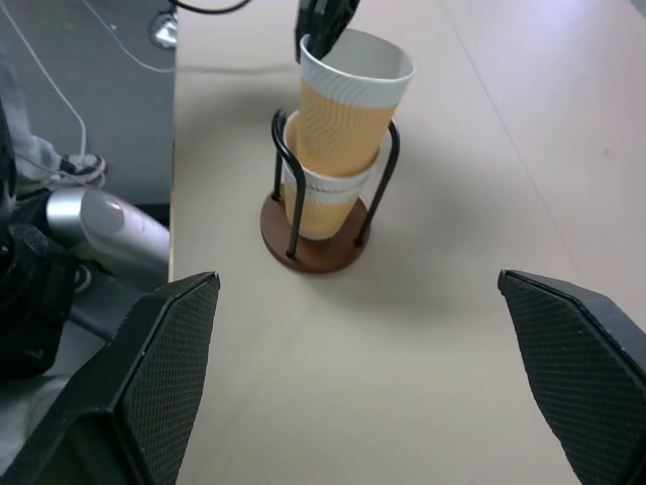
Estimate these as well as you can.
depth of point 328,256
Give it in cm. Round it. Digits only. 36
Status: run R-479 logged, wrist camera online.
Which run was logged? The logged run is R-479.
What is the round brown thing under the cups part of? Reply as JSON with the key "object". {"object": "cup holder"}
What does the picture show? A black gripper holds a paper cup at another cup in a holder with a round brown base and black wire posts, on a pale tabletop.
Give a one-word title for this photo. Stacking
